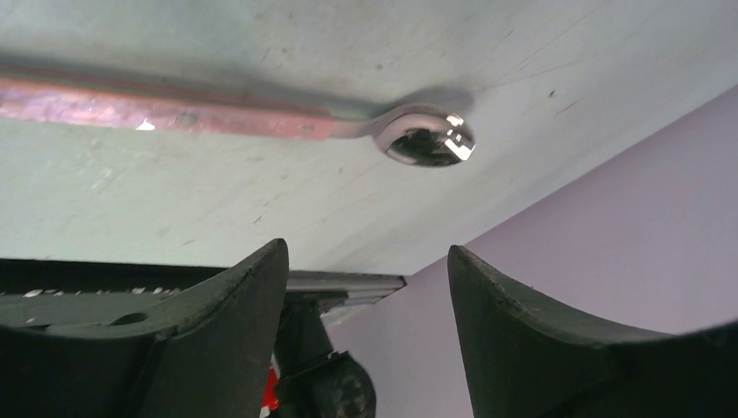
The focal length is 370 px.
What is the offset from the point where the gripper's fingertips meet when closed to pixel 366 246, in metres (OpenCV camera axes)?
(-0.003, 0.018, 0.226)

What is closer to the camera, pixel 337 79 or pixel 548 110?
pixel 337 79

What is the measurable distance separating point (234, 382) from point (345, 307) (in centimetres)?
53.1

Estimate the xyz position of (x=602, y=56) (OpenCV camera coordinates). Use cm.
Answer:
(15.3, -10.2, 24.4)

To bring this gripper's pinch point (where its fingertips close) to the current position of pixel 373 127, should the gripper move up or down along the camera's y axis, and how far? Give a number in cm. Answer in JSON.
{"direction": "up", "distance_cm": 5.9}

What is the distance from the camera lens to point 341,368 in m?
0.38

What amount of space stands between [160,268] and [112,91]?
14.9cm

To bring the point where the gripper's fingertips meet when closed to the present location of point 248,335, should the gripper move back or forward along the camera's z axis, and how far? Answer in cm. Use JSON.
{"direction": "back", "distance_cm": 4.8}

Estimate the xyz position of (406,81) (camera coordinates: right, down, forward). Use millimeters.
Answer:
(17, -60, 174)

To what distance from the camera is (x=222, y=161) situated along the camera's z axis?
0.540 feet

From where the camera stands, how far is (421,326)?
0.68 m

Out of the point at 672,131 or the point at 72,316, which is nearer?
the point at 72,316

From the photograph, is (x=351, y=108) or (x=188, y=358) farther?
(x=351, y=108)

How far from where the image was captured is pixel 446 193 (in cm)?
34.6

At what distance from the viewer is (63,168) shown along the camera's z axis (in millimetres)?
129

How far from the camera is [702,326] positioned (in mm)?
520

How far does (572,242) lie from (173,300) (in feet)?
2.06

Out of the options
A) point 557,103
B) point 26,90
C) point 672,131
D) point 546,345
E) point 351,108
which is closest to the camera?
point 546,345

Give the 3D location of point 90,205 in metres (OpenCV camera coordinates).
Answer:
(-0.114, -0.002, 0.150)

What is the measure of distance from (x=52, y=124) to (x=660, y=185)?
2.304 ft

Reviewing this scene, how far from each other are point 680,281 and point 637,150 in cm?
20.4

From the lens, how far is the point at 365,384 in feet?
1.26

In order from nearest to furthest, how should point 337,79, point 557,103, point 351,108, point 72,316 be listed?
point 337,79, point 351,108, point 72,316, point 557,103

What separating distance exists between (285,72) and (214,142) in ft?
0.14

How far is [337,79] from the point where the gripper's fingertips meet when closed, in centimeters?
7.2

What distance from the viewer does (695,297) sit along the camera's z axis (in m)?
0.53

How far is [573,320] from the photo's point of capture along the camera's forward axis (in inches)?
2.96
